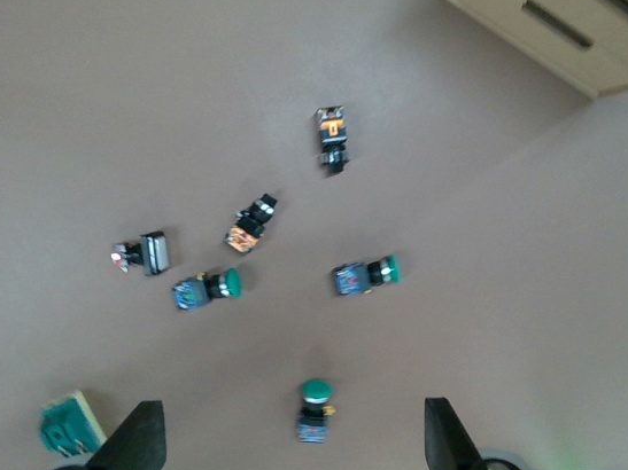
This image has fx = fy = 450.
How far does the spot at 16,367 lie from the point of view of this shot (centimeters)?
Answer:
57.2 cm.
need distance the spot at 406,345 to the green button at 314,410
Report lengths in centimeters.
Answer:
15.1 cm.
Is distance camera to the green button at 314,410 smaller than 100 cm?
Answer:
Yes.
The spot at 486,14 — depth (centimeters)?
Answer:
52.1 cm.
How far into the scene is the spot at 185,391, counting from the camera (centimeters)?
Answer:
58.8 cm.
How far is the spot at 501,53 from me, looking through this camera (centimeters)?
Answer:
54.8 cm.
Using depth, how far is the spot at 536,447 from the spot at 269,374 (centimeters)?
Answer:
40.6 cm.
